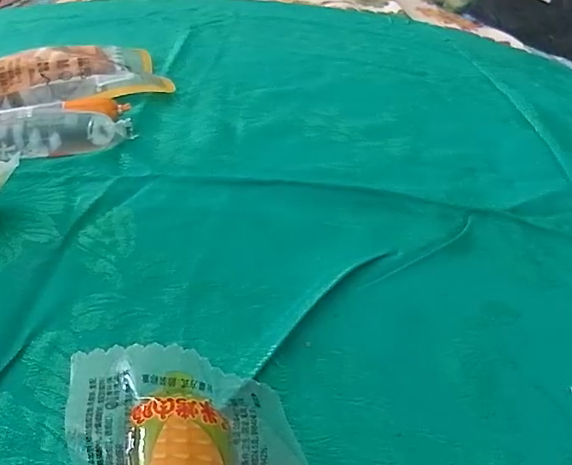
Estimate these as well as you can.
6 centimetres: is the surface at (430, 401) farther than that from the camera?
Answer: Yes.
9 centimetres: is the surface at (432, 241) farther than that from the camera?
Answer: Yes.
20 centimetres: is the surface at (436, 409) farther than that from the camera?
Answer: No.
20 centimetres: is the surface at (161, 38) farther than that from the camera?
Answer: Yes.
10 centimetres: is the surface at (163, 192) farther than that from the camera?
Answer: Yes.
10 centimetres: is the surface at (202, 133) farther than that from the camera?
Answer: Yes.
